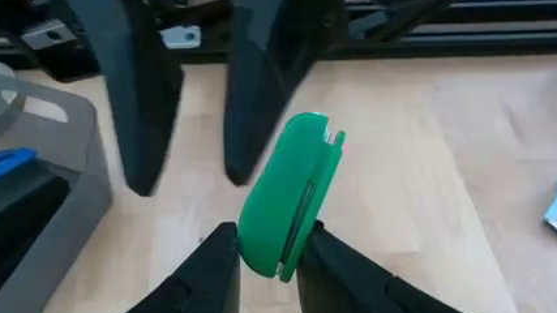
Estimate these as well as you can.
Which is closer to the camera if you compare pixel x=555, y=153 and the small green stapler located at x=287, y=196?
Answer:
small green stapler located at x=287, y=196
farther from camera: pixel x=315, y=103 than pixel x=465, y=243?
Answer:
Yes.
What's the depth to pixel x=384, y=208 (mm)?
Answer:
317
